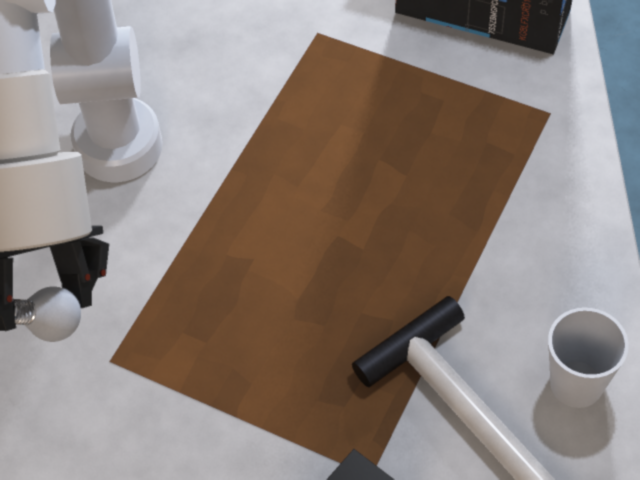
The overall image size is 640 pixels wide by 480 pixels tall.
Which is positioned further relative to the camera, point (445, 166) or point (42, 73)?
point (445, 166)

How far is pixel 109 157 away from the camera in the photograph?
130.2cm

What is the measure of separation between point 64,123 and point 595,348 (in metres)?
0.584

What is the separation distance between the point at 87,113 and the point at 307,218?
233mm

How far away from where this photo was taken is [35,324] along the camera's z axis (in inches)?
34.70

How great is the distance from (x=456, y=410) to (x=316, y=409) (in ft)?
0.409

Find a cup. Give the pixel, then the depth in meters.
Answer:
[584, 353], 1.186 meters

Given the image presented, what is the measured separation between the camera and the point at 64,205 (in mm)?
856

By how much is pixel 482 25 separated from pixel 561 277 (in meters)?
0.304

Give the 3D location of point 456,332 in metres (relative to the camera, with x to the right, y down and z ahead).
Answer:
(0.125, 0.085, 1.223)

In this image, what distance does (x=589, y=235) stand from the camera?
1.273m

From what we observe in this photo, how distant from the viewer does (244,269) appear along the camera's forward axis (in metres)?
1.268

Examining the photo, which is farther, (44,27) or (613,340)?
(44,27)

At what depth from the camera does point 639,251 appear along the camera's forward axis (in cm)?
213.3

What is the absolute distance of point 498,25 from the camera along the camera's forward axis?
138.8 centimetres

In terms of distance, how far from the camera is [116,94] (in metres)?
1.227

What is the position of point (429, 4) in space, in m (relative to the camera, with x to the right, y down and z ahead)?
(0.115, -0.248, 1.402)

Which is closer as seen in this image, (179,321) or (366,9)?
(179,321)
